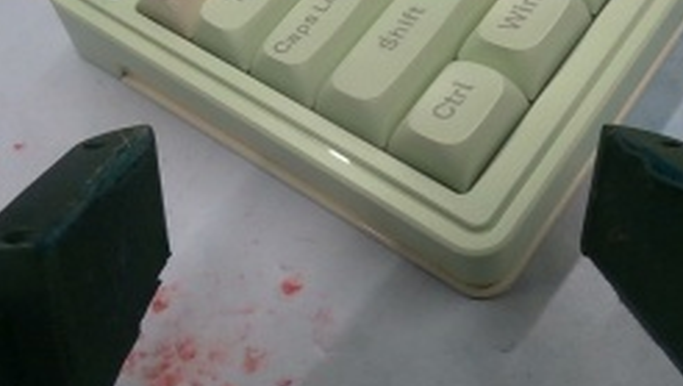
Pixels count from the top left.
- What's the camera depth reading for point (234, 345) in inches? Reply in plain English.
- Point (234, 345) has a depth from the camera of 5.2 inches.
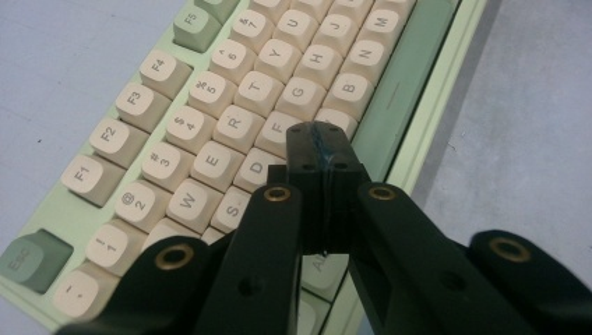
- What's the camera depth reading for point (570, 228) in inches? Reply in plain English.
- Point (570, 228) has a depth from the camera of 4.8 inches.
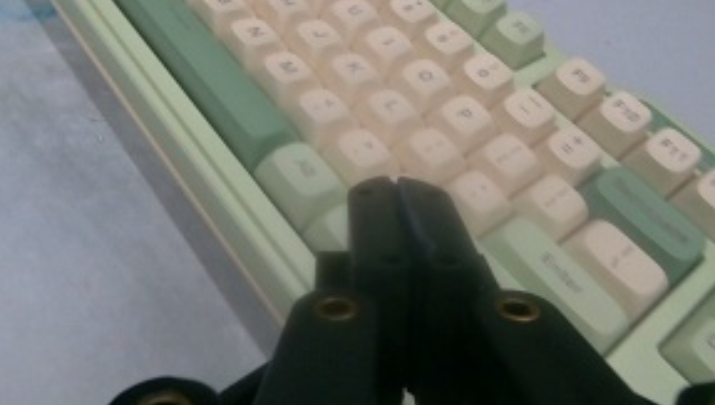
- What's the camera depth reading for point (671, 306) in inches? Reply in plain English.
- Point (671, 306) has a depth from the camera of 5.8 inches.
